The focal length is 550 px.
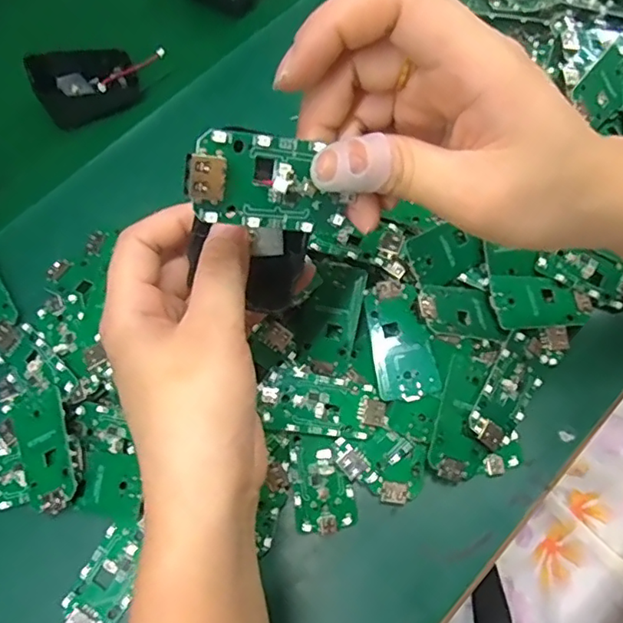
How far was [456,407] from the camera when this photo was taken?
0.945 ft

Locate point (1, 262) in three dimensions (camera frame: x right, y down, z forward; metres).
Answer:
(-0.196, -0.031, 0.349)

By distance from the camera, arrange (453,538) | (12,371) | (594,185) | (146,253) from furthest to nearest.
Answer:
(12,371), (453,538), (146,253), (594,185)

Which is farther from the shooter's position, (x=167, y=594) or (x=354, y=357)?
(x=354, y=357)

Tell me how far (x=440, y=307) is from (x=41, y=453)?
8.91 inches

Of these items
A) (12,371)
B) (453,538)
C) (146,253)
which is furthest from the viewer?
(12,371)

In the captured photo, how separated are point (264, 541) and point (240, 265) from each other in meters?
0.148

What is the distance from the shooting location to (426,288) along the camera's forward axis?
0.296 m

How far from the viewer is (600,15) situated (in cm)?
37.5

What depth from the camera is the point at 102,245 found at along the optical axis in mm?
347

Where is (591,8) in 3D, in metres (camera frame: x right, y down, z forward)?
(0.193, -0.209, 0.381)

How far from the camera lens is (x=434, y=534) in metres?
0.282

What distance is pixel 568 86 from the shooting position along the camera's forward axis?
341 millimetres

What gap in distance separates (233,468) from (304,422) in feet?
0.341

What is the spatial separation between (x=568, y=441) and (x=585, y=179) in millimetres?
173

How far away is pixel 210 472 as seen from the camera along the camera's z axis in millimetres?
183

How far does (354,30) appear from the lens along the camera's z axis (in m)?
0.162

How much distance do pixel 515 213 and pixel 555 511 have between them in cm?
23.8

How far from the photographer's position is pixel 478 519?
28.1cm

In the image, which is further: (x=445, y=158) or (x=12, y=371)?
(x=12, y=371)

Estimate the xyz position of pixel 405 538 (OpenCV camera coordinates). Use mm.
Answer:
(48, 116, 284)

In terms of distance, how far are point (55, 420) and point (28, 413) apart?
0.018m
